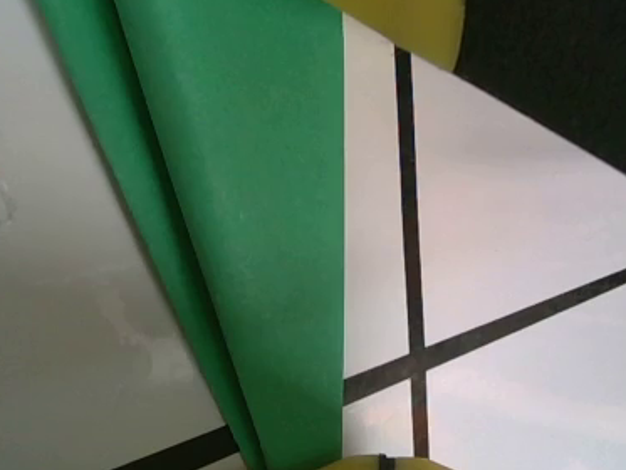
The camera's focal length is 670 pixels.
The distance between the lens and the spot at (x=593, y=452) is 15 cm.
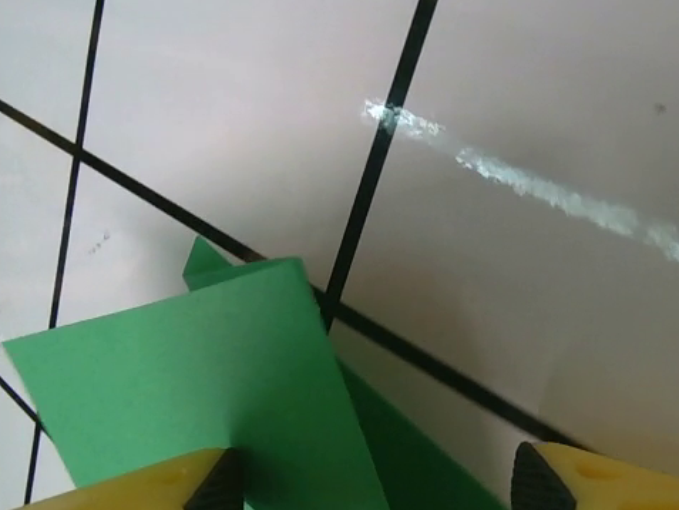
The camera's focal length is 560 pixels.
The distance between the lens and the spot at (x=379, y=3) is 11 cm.
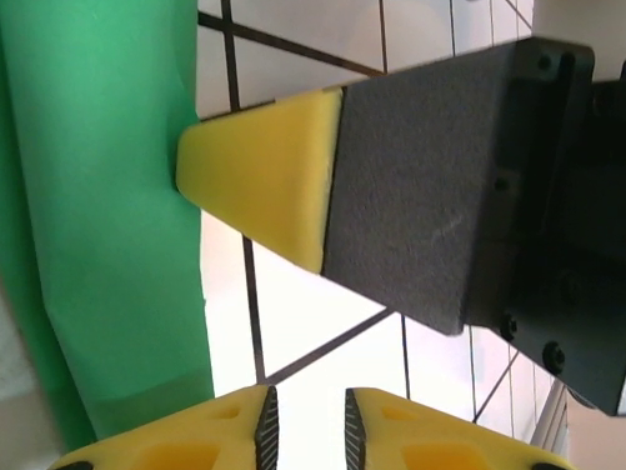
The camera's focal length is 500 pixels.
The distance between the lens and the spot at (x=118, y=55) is 9 cm.
